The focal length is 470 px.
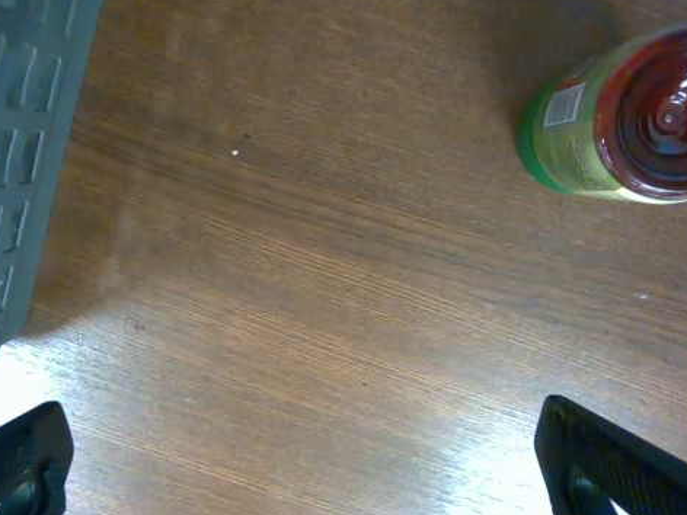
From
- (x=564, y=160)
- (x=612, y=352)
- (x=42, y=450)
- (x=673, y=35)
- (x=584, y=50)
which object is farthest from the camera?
(x=612, y=352)

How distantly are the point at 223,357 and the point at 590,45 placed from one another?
273mm

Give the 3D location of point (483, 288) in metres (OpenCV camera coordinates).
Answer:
(0.081, 0.018, 0.283)

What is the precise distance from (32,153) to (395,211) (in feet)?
0.637

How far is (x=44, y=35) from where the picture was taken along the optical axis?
0.660 feet

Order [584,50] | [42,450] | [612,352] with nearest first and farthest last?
[42,450] < [584,50] < [612,352]

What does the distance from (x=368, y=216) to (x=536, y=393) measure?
14.8cm

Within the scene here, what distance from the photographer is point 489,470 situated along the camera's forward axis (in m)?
0.303

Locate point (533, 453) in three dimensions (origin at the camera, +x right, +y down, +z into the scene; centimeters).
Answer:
(11.7, 12.2, 30.1)

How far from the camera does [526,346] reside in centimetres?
28.9

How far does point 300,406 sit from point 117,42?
0.245 metres

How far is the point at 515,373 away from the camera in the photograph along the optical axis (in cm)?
29.2

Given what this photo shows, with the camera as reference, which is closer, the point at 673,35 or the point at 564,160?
the point at 673,35

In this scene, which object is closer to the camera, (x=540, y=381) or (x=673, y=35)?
(x=673, y=35)

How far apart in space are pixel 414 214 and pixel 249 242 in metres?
0.098

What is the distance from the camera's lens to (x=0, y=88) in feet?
0.594

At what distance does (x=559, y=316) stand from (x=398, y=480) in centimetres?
14.4

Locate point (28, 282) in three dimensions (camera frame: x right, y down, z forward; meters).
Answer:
(-0.194, 0.016, 0.274)

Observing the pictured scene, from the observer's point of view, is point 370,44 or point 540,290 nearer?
point 370,44

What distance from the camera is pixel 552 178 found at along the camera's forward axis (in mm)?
238

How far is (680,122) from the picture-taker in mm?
185

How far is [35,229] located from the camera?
0.859 feet

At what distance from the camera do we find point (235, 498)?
1.021 ft
